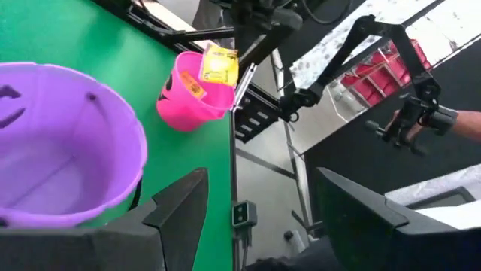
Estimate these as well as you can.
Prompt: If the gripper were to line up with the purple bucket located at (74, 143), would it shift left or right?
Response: left

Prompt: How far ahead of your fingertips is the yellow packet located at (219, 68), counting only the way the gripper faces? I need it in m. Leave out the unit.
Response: 0.370

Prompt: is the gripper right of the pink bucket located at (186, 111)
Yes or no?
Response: Yes

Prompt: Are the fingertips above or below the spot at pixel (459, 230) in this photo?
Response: Above

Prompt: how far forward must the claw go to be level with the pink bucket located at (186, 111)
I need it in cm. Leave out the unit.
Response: 36.7

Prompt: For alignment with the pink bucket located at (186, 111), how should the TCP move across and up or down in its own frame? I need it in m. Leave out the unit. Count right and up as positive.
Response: (-0.121, -0.059)

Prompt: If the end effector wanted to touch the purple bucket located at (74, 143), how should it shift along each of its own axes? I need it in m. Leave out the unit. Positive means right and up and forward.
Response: (-0.256, -0.073, 0.230)

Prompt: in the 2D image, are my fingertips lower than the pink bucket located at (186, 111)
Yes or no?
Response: Yes

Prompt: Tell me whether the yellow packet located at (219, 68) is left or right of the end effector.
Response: left

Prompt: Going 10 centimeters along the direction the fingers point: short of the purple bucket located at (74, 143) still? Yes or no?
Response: Yes

